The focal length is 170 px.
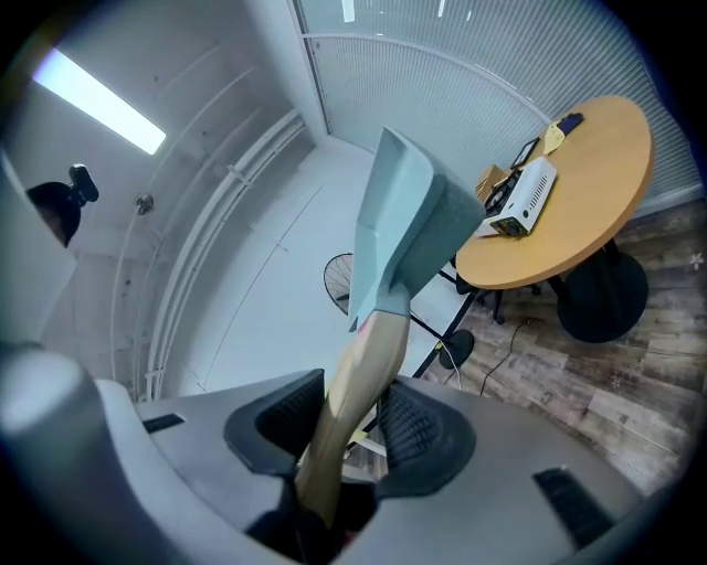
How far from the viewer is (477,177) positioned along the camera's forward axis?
953 mm

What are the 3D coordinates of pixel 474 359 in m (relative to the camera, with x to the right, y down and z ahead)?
(0.970, 0.596, 1.094)

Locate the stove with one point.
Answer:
(519, 203)

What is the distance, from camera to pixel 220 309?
169.1cm

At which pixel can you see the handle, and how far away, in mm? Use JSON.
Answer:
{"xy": [355, 375], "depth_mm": 75}

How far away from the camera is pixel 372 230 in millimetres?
246

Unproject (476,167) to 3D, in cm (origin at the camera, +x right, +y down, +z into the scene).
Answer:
(89.2, -85.1, 88.8)

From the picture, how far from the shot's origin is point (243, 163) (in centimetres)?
120.7

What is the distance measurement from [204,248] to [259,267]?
64.1 centimetres

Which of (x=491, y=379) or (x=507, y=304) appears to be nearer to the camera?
(x=491, y=379)

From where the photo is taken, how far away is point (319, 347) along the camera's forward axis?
1.643 meters

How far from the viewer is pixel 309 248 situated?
167.2 cm

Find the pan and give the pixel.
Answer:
(403,220)

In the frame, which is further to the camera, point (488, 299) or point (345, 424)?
point (488, 299)

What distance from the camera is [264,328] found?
5.467 feet

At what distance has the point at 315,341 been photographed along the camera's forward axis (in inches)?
64.77

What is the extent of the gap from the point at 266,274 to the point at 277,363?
0.994 metres

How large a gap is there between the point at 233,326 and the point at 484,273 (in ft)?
7.400

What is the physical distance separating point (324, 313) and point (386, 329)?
5.312ft

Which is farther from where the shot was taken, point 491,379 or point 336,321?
point 336,321
